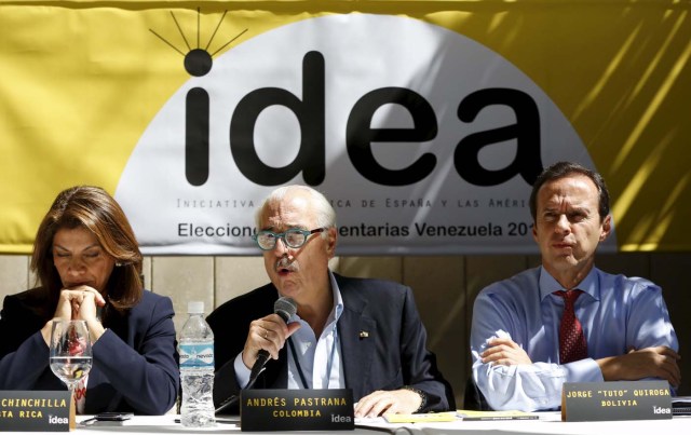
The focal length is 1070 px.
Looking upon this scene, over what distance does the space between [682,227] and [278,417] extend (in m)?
2.25

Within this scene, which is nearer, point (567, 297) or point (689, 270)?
point (567, 297)

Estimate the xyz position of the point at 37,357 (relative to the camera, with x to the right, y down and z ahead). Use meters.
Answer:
(-0.90, 0.41, 3.10)

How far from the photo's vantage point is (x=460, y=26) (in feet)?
13.3

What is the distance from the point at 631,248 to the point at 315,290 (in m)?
1.41

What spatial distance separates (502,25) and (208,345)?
1.96 m

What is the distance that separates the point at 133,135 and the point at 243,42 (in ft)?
1.78

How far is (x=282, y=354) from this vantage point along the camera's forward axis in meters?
3.20

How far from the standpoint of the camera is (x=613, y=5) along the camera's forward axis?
4059 mm

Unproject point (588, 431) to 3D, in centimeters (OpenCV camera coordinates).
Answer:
(54, 48, 238)

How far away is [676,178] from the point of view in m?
4.05

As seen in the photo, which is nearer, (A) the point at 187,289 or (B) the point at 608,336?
(B) the point at 608,336

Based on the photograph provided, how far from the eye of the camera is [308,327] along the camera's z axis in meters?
3.26

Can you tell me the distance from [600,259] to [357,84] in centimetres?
130

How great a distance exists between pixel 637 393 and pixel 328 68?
6.33 feet

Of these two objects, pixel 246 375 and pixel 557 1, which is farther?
pixel 557 1

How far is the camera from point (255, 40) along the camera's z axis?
4023 mm

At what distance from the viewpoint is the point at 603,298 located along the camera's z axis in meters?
3.42

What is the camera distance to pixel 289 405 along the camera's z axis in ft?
7.80

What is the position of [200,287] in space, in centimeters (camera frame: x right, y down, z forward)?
(-61, 29, 446)

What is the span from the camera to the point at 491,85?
159 inches
